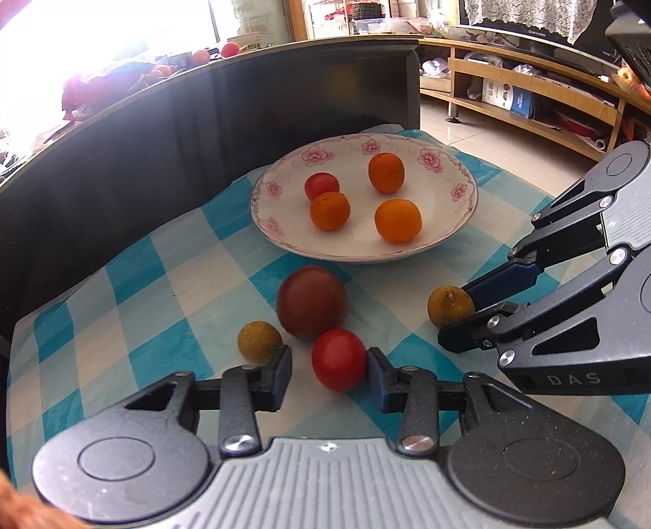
Seen from the camera, which is farther off, point x=354, y=76 or point x=555, y=238?
A: point x=354, y=76
B: point x=555, y=238
=> A
How far into the scene is point x=501, y=51, counting from the camera?
A: 70.3 cm
B: 33.9 cm
=> A
What depth would a depth sensor at the camera report for point x=226, y=210?
A: 12.2 cm
B: 5.8 cm
C: 25.9 cm
D: 2.7 cm
=> C
Need to know the nearer one: point x=427, y=300 or point x=455, y=328.
A: point x=427, y=300
B: point x=455, y=328
=> B
distance from camera to point x=274, y=208?
A: 41.0 cm
B: 23.6 cm
C: 13.5 cm
=> B
From point x=455, y=328, how far is point x=226, y=210?
A: 11.3 cm
B: 21.6 cm
=> B
